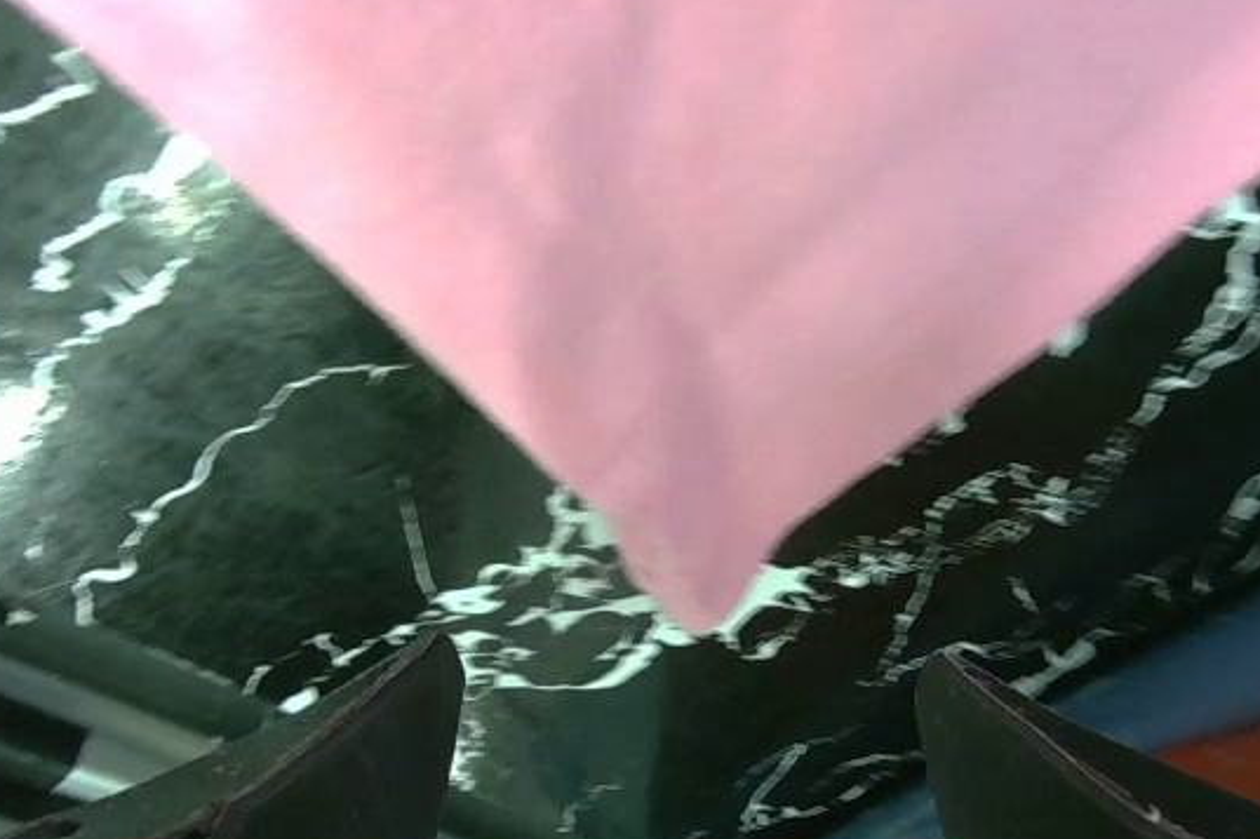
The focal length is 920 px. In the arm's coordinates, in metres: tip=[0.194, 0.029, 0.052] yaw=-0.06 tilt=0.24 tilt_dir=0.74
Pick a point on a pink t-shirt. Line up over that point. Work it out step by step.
Pink t-shirt: at (715, 229)
Going straight down, the gripper lands at: (648, 527)
Gap right in the picture: about 0.014 m
Gap up in the picture: about 0.055 m
Picture right, in the arm's axes = (cos(yaw), sin(yaw)) = (cos(-0.06), sin(-0.06)) = (0.998, -0.060)
Picture up, in the arm's axes = (-sin(yaw), cos(yaw)) = (0.060, 0.998)
Move = gap right * picture right + gap up * picture up = 0.014 * (0.998, -0.060) + 0.055 * (0.060, 0.998) = (0.017, 0.054) m
Target = tip + move = (0.194, 0.029) + (0.017, 0.054) = (0.211, 0.083) m
Distance to move = sqrt(0.017^2 + 0.054^2) = 0.057 m
Already lined up (within 0.02 m)? 0.057 >= 0.02, so no
